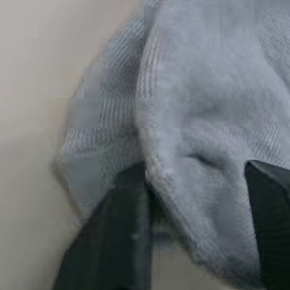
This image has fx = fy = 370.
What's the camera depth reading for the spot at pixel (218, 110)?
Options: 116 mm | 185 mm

116 mm

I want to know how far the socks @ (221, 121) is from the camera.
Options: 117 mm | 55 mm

117 mm

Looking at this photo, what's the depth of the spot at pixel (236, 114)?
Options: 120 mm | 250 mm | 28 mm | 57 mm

120 mm

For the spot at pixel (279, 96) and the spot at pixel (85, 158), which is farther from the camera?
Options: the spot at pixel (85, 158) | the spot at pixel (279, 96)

the spot at pixel (279, 96)

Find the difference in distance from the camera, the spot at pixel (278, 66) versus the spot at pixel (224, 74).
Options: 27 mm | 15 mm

27 mm

